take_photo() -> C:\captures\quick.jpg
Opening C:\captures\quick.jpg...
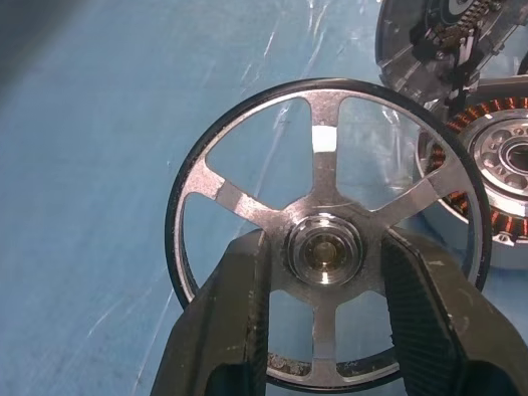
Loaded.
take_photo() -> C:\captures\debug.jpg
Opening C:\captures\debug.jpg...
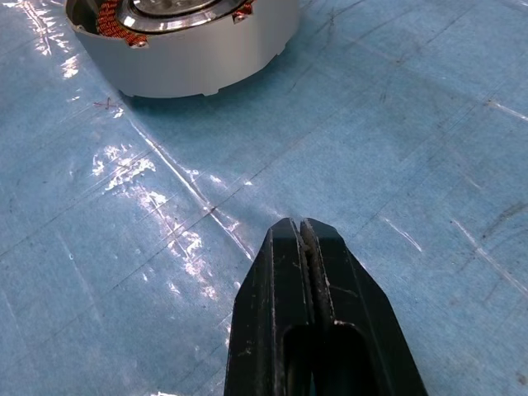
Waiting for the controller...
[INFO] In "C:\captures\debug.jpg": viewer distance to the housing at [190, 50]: 116 millimetres.
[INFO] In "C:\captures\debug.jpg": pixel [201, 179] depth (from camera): 124 millimetres.
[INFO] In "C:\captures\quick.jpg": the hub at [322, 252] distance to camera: 95 millimetres.
